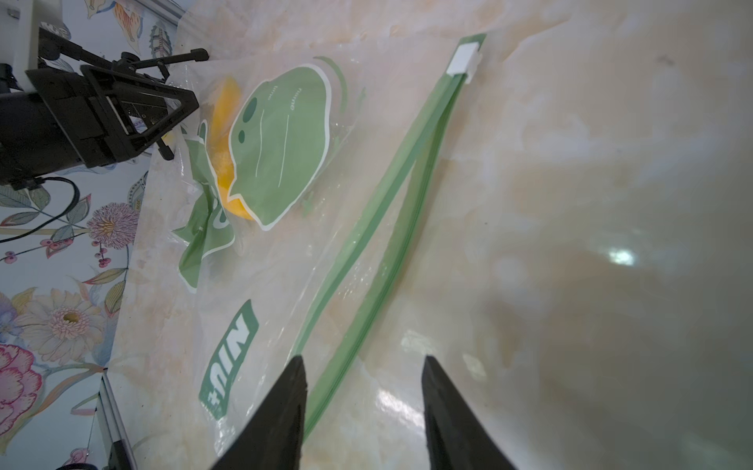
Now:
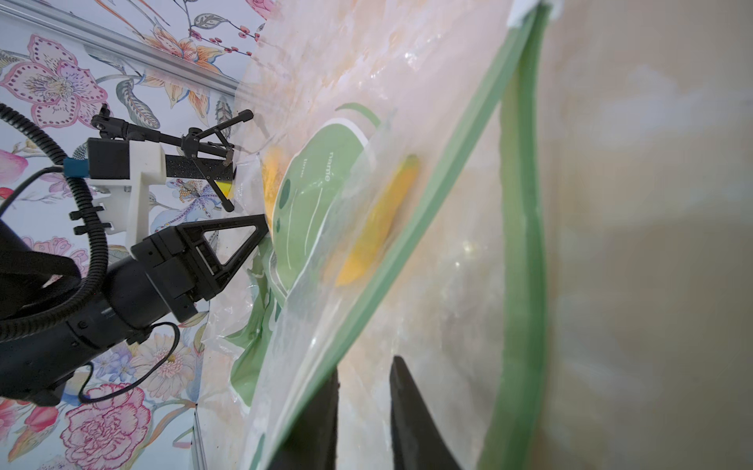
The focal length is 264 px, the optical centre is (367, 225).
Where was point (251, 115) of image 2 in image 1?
[206, 56]
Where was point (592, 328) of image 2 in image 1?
[520, 276]
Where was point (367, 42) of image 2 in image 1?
[365, 23]
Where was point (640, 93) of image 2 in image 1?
[570, 130]
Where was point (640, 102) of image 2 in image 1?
[569, 136]
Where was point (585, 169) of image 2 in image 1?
[531, 174]
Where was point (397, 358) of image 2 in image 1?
moved
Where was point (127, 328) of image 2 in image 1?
moved
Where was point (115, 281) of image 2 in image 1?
moved
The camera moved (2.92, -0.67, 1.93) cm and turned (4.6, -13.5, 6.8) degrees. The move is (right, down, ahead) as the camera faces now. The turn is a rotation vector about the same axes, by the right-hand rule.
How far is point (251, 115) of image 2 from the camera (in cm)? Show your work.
Match in image 1: (206, 56)
Lens distortion: small, but non-square pixels can throw off triangulation
Estimated depth: about 44.9 cm
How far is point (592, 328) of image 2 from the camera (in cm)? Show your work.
Match in image 1: (520, 276)
Lens distortion: small
Corrected for the turn = (520, 276) rotated by (-4.6, 13.5, -6.8) degrees = (631, 284)
Parallax in y = 284 - 328 = -44 px
Pixels from centre = 284 - 225 = 59 px
Depth = (focal length * move down - pixels from centre * move ahead) / parallax = (264 * (-0.67) - 59 * 1.93) / (-44) = (-176.88 - 113.87) / (-44) = -290.75 / (-44) = 6.6 cm
